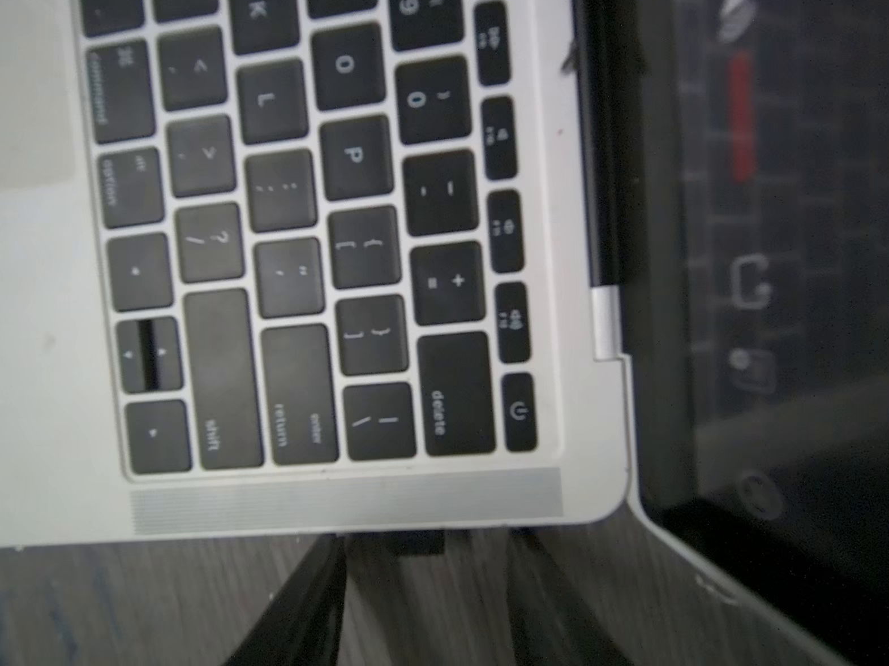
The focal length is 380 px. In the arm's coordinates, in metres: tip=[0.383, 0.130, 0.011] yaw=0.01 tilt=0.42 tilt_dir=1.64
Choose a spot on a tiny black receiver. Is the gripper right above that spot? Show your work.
Tiny black receiver: pixel (415, 544)
Spot straight below the gripper: (434, 546)
Error right in the image ≈ -0.005 m
Error up in the image ≈ 0.002 m
Image right, in the arm's axes = (cos(yaw), sin(yaw)) = (cos(0.01), sin(0.01)) = (1.000, 0.010)
Image up, in the arm's axes = (-sin(yaw), cos(yaw)) = (-0.010, 1.000)
Move = error right · image right + error up · image up = -0.005 · (1.000, 0.010) + 0.002 · (-0.010, 1.000) = (-0.005, 0.002) m
New position = tip + move = (0.383, 0.130) + (-0.005, 0.002) = (0.378, 0.132) m
Length of the move = √((-0.005)² + 0.002²) = 0.005 m
Lined up (within 0.02 m)? 0.005 < 0.02, so yes
